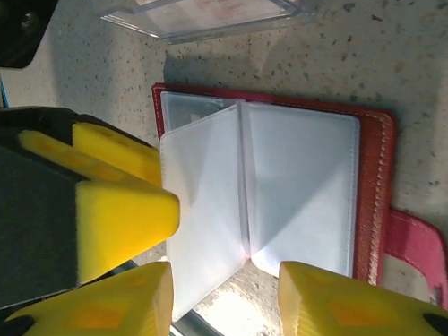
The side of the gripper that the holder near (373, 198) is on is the right.
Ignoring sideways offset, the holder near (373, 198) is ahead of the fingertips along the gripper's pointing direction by 5 cm.
